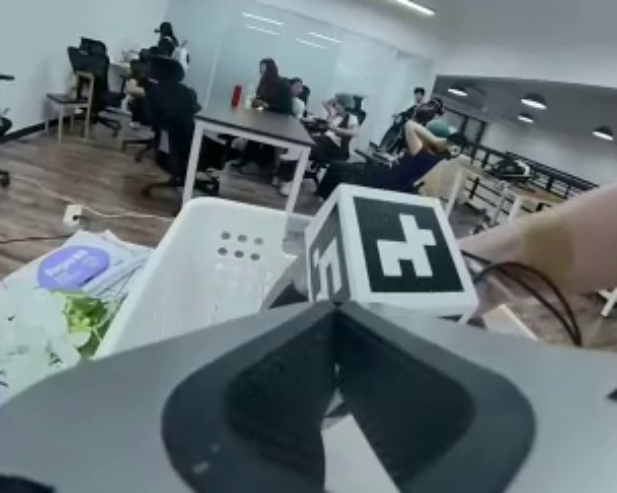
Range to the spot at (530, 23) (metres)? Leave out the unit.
3.02
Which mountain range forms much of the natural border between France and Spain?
The Pyrenees
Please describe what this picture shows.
The picture shows a dark gripper in front of a white plastic basket and a cube bearing black-and-white markers, with several people seated in an office-like room in the background.
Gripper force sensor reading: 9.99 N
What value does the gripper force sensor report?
The gripper force sensor reports 9.99 N.
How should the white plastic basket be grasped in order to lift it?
Firmly by its rim
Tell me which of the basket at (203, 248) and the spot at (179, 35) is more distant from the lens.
spot at (179, 35)
